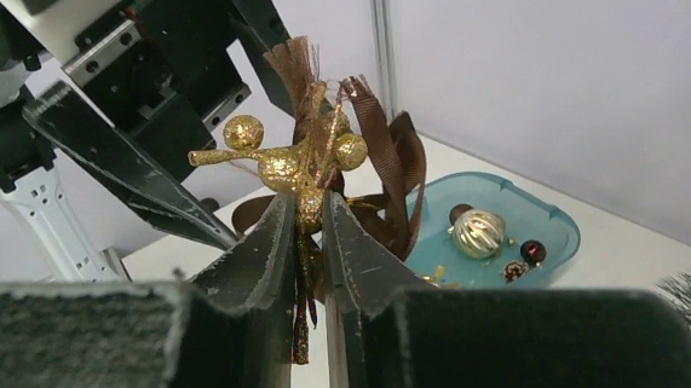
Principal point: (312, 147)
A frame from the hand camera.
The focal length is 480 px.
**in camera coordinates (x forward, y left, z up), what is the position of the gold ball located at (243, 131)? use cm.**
[16.9, 2.5, 0.6]

